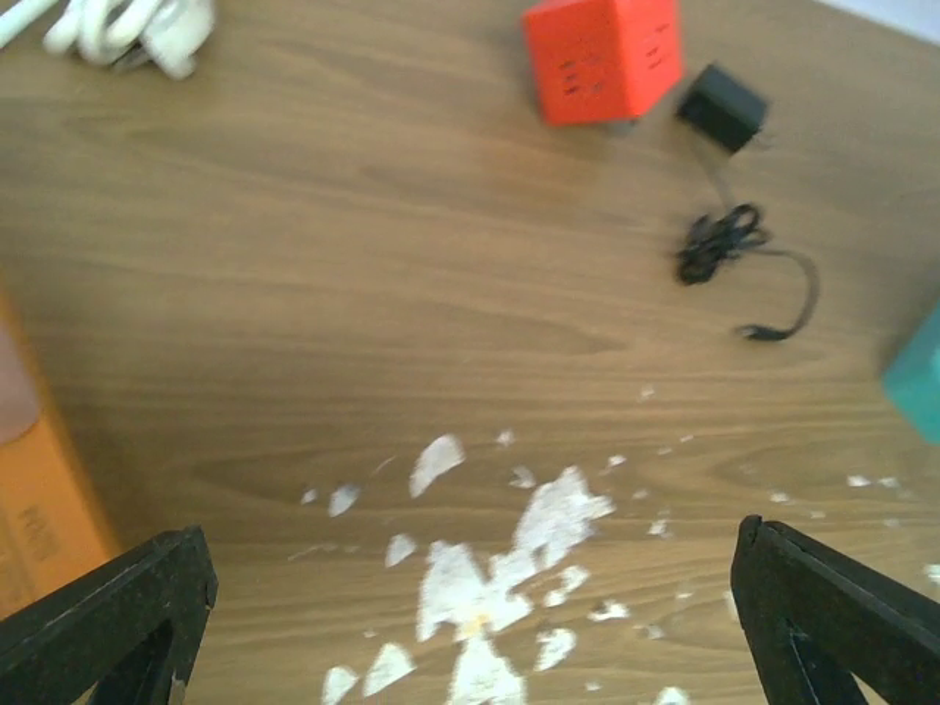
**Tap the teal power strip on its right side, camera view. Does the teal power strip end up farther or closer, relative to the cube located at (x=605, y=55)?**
closer

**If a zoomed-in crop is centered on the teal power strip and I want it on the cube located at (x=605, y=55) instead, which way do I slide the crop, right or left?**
left

